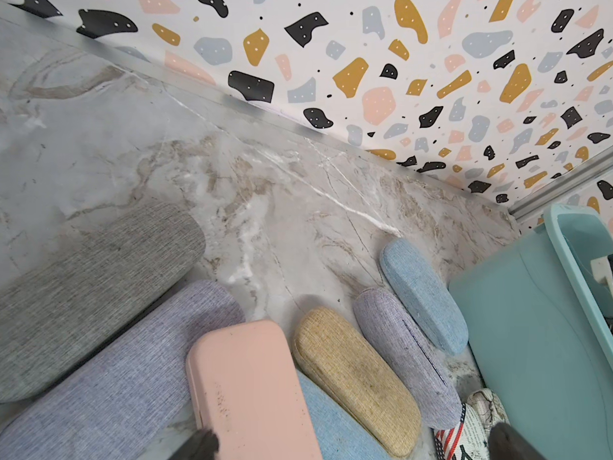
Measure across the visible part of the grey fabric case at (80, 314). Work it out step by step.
Actual size ≈ 5.7 cm
Edge pixels: (47, 265), (101, 345)
Apparent size = √((101 - 47)² + (345 - 265)²) = 97 px
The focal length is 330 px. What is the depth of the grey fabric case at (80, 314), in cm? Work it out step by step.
Distance from the camera = focal length · actual size / apparent size = 330 · 5.7 / 97 = 19.4 cm
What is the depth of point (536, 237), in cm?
38.3
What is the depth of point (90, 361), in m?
0.204
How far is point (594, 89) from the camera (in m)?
0.508
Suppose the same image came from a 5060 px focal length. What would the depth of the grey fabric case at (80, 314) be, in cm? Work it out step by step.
Distance from the camera = focal length · actual size / apparent size = 5060 · 5.7 / 97 = 297.3 cm
